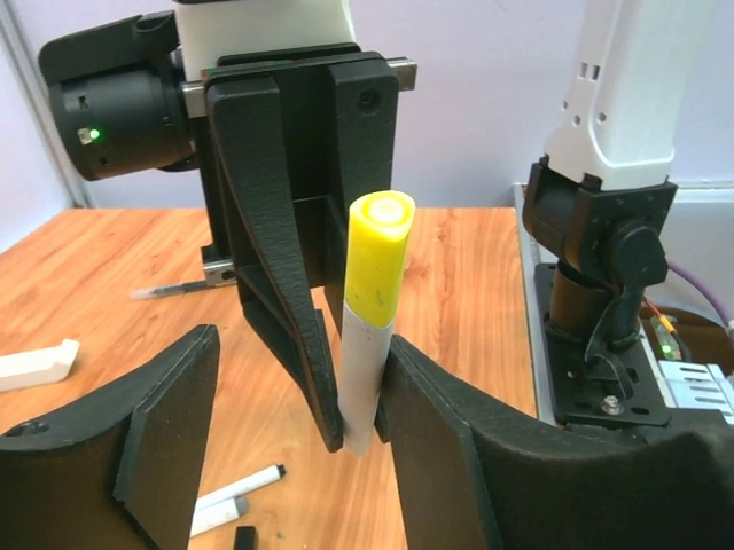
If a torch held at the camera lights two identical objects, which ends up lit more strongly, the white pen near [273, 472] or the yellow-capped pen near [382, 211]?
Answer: the yellow-capped pen
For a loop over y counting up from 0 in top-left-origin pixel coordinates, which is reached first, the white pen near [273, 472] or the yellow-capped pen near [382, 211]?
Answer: the yellow-capped pen
